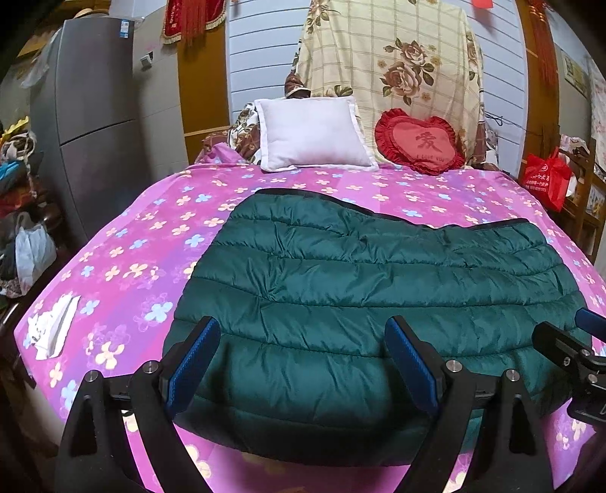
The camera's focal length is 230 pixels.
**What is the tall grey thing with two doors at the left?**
A refrigerator

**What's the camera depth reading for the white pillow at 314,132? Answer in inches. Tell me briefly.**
Roughly 28.7 inches.

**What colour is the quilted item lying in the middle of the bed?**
Dark green

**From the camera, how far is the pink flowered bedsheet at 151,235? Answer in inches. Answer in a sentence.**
It's roughly 16.1 inches from the lens.

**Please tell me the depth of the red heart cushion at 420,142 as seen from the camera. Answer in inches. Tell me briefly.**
33.2 inches from the camera.

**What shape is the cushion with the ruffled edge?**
Heart-shaped

